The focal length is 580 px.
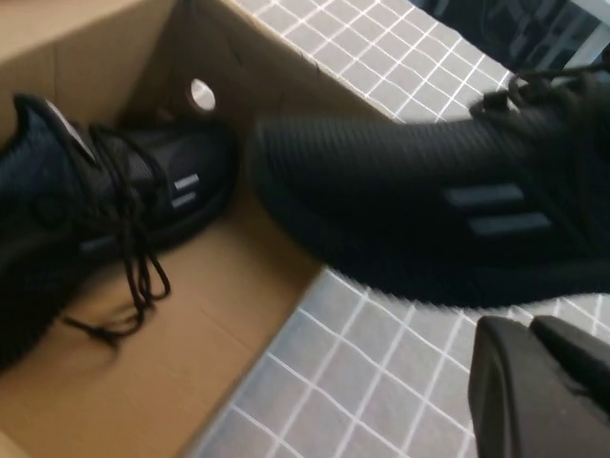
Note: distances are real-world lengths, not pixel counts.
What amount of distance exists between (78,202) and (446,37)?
60.5cm

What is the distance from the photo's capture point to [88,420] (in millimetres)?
358

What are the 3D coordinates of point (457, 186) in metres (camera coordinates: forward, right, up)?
(0.201, 0.054, 0.019)

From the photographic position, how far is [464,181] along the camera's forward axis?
20.1 centimetres

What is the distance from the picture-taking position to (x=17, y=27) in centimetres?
34.5

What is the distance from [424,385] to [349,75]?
368mm

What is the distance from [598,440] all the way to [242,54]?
41.6cm

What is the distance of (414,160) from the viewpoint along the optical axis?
0.659 feet

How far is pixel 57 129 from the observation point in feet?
1.10

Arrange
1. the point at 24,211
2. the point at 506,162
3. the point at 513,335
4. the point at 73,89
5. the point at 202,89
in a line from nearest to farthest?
the point at 513,335 → the point at 506,162 → the point at 24,211 → the point at 73,89 → the point at 202,89

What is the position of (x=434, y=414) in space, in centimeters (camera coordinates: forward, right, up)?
(43.8, 10.0, -13.0)

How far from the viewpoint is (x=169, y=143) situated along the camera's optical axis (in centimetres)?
42.3

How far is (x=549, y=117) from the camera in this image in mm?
207

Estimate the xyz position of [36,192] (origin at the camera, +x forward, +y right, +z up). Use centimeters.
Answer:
(33.6, -15.3, 2.9)

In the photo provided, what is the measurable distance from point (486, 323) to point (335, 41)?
634 millimetres

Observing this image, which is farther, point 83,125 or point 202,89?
point 202,89

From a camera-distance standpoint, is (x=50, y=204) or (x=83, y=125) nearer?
(x=50, y=204)

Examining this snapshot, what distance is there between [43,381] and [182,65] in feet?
0.87

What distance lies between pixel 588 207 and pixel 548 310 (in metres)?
0.37

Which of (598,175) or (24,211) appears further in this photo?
(24,211)

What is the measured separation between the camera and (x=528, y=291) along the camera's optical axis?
213mm

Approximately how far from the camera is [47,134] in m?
0.34

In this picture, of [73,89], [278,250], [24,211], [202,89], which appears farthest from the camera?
[202,89]
